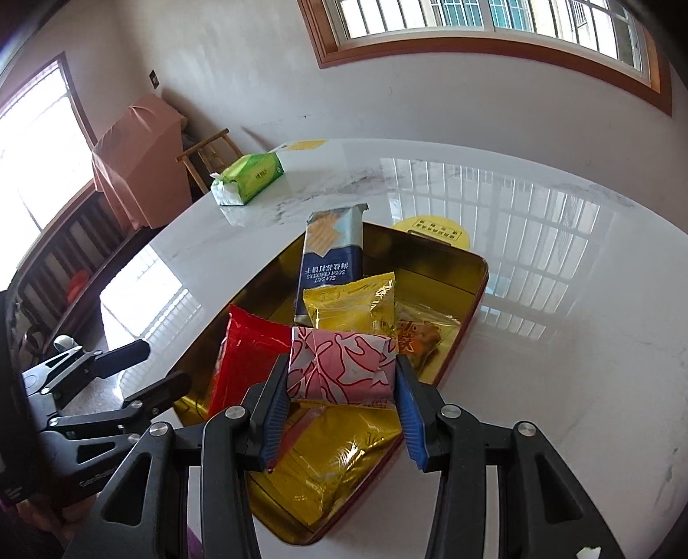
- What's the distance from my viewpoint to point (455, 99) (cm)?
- 78.6 centimetres
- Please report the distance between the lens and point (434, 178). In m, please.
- 0.383 metres
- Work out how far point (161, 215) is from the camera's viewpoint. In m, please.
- 1.737 metres
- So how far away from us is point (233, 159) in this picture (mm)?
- 1577 millimetres
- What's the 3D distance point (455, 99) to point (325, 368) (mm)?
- 1088 millimetres
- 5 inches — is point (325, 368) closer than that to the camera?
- yes
